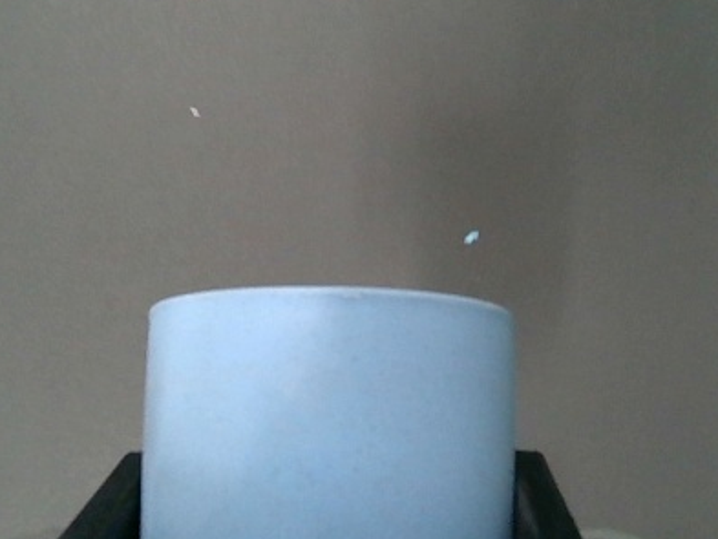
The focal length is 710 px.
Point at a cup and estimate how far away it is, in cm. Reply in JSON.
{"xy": [331, 426], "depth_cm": 10.7}
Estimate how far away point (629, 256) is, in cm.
35.9
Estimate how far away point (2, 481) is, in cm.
33.7
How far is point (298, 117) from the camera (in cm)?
35.4
